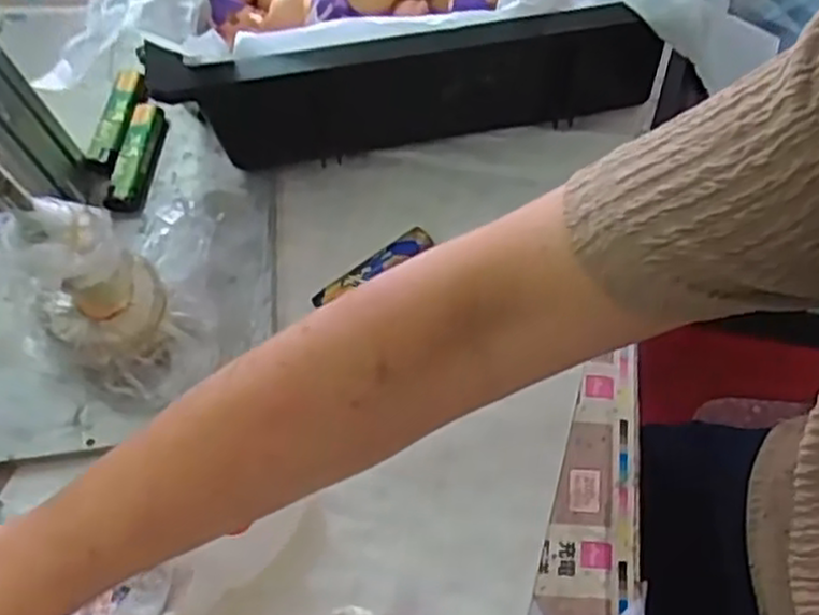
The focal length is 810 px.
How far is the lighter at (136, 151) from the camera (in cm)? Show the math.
Opposite edges: (155, 104), (120, 212)
True size ≈ 7.3 cm
Apparent size = √((155 - 120)² + (212 - 104)²) = 114 px
Distance from the camera = focal length × true size / apparent size = 810 × 7.3 / 114 = 51.9 cm
